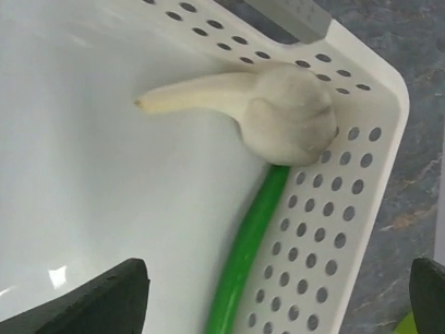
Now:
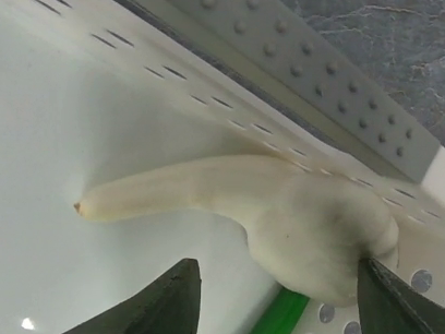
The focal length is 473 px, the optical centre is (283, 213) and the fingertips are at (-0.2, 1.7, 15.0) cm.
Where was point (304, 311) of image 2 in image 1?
[286, 182]
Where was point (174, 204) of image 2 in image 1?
[193, 103]
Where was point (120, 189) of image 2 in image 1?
[161, 93]
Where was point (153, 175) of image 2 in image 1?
[179, 83]
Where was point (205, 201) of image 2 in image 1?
[211, 100]
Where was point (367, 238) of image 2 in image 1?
[311, 99]
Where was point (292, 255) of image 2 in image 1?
[270, 132]
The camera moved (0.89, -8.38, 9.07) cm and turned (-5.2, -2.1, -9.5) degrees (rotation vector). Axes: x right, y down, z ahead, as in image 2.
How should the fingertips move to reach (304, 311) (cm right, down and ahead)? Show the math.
Same point in image 1: (286, 182)
Lens distortion: small
With the camera's turn undone = (286, 182) rotated by (5.2, 2.1, 9.5) degrees = (312, 141)
Shift in y = 141 - 311 = -170 px
Pixels from centre = 141 - 213 = -72 px
Depth = (focal length · move down - pixels from centre · move ahead) / shift = (473 · (-8.38) - (-72) · 9.07) / (-170) = (-3963.74 - (-653.04)) / (-170) = -3310.7 / (-170) = 19.5 cm
Right of the camera = (x - centre x) · depth / focal length = (304 - 283) · 19.5 / 473 = 0.9 cm
Down from the camera = (y - centre y) · depth / focal length = (311 - 213) · 19.5 / 473 = 4.0 cm
Offset = (right, down, depth) - fingertips = (0.9, 4.0, 19.5) - (-0.2, 1.7, 15.0) = (1.1, 2.3, 4.5) cm
Between the fingers? no
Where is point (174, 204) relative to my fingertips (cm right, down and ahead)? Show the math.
Same point in image 1: (193, 103)
Lens distortion: small
With the camera's turn undone = (193, 103) rotated by (5.2, 2.1, 9.5) degrees = (232, 45)
Shift in y = 45 - 204 = -159 px
Pixels from centre = 45 - 213 = -168 px
Depth = (focal length · move down - pixels from centre · move ahead) / shift = (473 · (-8.38) - (-168) · 9.07) / (-159) = (-3963.74 - (-1523.76)) / (-159) = -2439.98 / (-159) = 15.3 cm
Right of the camera = (x - centre x) · depth / focal length = (174 - 283) · 15.3 / 473 = -3.5 cm
Down from the camera = (y - centre y) · depth / focal length = (204 - 213) · 15.3 / 473 = -0.3 cm
Offset = (right, down, depth) - fingertips = (-3.5, -0.3, 15.3) - (-0.2, 1.7, 15.0) = (-3.3, -2.0, 0.3) cm
Between the fingers? no
